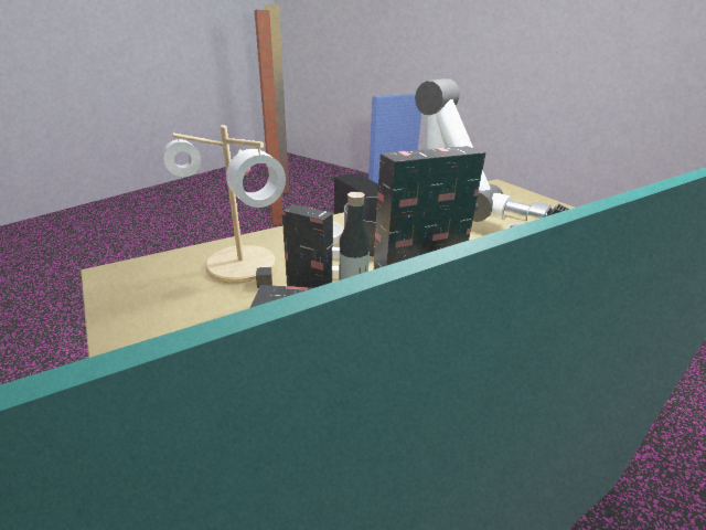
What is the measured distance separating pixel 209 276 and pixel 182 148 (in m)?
0.28

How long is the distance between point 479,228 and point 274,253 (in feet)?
1.96

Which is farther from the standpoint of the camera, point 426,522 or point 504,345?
point 426,522

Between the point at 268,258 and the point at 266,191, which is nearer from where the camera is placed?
the point at 266,191

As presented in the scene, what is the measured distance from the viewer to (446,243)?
2.828 feet

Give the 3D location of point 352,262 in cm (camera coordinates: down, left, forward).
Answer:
(-0.5, 0.1, 77.0)

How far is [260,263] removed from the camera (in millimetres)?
938

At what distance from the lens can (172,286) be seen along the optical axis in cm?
86.9

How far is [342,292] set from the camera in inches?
11.39

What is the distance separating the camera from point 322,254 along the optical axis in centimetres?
75.7

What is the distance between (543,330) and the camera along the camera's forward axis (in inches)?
19.64

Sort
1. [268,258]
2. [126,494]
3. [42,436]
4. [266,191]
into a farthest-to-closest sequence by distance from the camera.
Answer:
[268,258] > [266,191] > [126,494] > [42,436]

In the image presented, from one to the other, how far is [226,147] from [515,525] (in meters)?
1.03

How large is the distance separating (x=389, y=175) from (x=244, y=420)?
1.810 ft

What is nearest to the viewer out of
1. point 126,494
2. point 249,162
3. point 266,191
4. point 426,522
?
point 126,494

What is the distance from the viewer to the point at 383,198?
782mm

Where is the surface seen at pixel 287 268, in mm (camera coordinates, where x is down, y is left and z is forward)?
(8, 134, 816)

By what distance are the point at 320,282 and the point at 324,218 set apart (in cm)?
13.5

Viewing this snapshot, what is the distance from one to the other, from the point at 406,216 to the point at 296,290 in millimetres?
257

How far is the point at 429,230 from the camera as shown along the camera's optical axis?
825mm

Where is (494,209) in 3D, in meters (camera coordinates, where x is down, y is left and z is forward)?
(-0.152, -0.388, 1.097)

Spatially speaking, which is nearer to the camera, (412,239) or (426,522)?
(426,522)

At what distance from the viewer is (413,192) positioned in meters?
0.76
